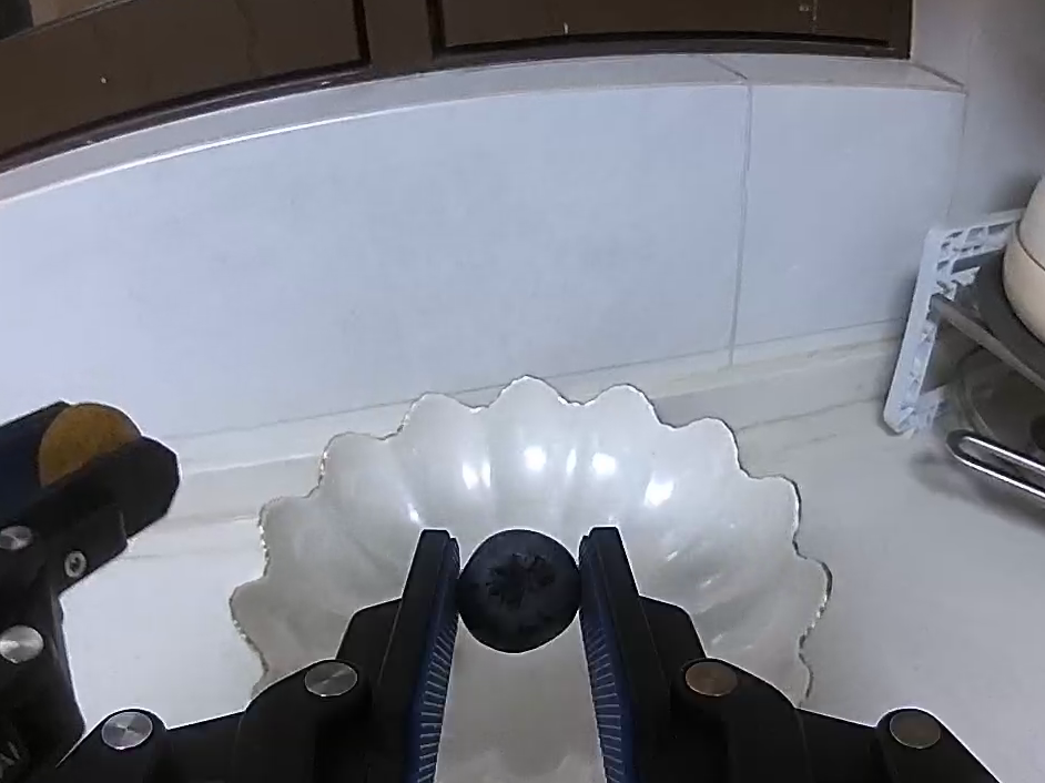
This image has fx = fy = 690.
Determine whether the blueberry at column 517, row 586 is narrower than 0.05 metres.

yes

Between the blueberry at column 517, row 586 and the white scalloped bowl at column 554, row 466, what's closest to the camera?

the blueberry

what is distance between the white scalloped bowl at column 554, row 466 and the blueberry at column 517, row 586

about 31.0 centimetres

